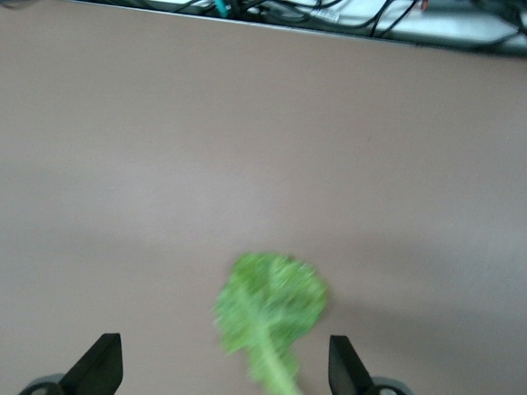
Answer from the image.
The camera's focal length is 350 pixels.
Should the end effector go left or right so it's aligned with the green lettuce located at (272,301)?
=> right
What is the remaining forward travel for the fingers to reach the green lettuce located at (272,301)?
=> about 0.222m
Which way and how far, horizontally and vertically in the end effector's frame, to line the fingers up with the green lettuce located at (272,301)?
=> 0.037m to the right / 0.046m down
